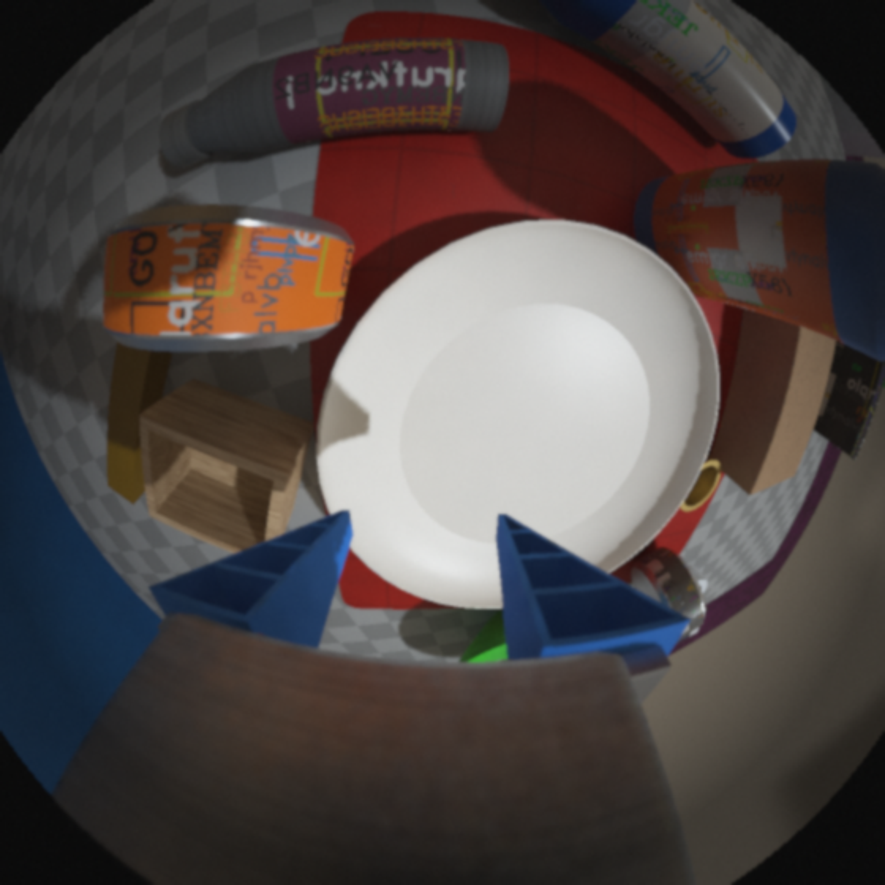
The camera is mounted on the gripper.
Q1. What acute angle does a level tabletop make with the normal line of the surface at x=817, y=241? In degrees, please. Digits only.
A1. 0

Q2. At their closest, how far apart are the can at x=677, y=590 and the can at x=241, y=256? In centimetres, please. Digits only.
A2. 26.4

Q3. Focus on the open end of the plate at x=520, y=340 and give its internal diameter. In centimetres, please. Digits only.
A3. 21.9

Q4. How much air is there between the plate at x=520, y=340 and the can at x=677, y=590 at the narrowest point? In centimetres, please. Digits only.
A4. 3.9

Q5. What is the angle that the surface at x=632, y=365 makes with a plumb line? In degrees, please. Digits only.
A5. 89

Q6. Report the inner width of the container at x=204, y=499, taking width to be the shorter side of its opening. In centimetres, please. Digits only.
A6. 5.0

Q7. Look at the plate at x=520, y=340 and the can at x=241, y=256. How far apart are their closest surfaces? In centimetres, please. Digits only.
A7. 0.7

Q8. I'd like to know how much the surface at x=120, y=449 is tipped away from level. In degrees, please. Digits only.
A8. 0

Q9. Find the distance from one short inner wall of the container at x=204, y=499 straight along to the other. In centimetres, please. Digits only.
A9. 6.3

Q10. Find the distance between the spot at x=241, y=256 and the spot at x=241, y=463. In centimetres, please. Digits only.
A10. 8.3

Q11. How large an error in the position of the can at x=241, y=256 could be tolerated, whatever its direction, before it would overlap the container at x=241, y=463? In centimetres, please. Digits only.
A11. 4.0

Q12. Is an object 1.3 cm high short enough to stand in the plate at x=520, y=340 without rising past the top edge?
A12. Yep

